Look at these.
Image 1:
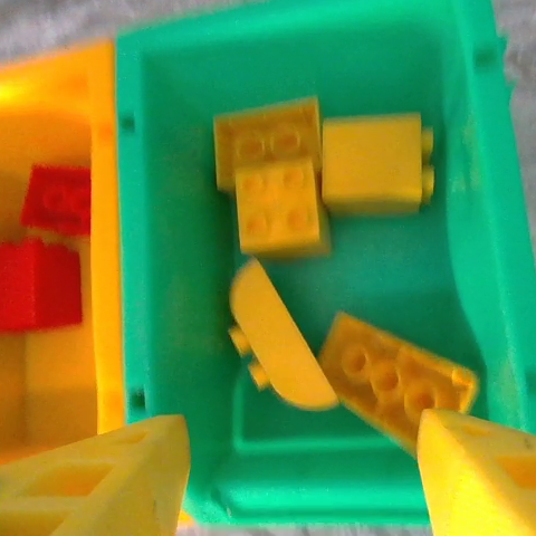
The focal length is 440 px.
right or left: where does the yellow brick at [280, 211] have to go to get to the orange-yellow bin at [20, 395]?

Left

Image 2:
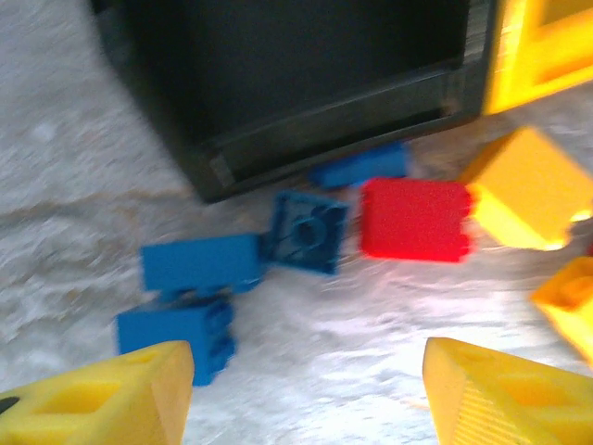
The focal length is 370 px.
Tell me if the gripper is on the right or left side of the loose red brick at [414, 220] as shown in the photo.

Left

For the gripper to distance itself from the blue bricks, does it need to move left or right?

Right

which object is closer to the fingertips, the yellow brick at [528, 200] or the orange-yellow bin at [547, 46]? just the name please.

The yellow brick

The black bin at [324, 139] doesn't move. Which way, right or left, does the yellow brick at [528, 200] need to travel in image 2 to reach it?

Left

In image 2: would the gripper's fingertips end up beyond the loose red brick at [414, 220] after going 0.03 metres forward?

Nope

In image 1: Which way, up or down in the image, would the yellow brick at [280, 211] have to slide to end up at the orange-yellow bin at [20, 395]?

Down

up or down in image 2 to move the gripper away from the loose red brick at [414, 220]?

Down

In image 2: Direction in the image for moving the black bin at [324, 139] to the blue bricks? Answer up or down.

Down

